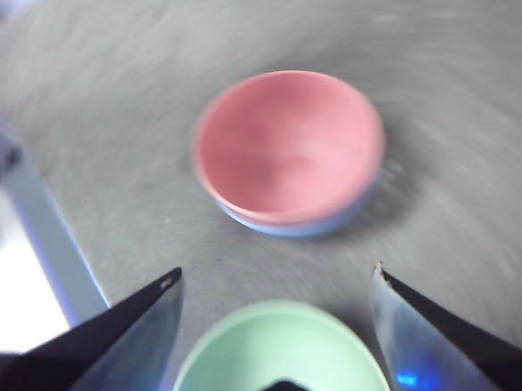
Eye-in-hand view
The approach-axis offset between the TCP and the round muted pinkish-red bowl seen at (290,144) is 27 centimeters.
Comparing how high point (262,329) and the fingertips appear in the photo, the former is lower.
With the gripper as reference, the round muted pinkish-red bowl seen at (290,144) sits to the right.
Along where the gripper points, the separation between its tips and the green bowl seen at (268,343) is 14 centimeters.
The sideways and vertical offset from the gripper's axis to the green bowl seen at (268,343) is 1 centimeter to the left and 15 centimeters down.
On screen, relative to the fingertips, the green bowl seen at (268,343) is lower.
